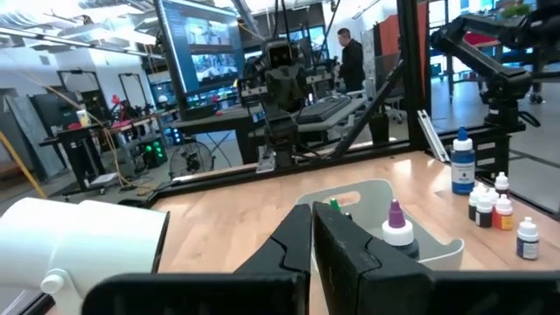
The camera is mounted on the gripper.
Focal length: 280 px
- How far does the camera sit from the spot at pixel (415,161)? I need it in centimeters. Roughly is fine. Reply in plain English.
- 69 cm.
- the spot at pixel (521,212) vs the spot at pixel (297,54), which is further away
Reply in plain English.
- The spot at pixel (297,54) is farther.
- Can you tell how much farther the camera is from the spot at pixel (107,19) than from the spot at pixel (500,223)? I need it in centimeters. Roughly is fine. Reply in plain English.
- The spot at pixel (107,19) sits 397 cm further back.
- closer to camera: the spot at pixel (512,218) or the spot at pixel (92,80)? Reply in plain English.
- The spot at pixel (512,218) is nearer.
- I want to know how far the spot at pixel (107,19) is from the spot at pixel (297,54). I need it in centimeters. Roughly is fine. Reply in plain English.
- My estimate is 509 cm.
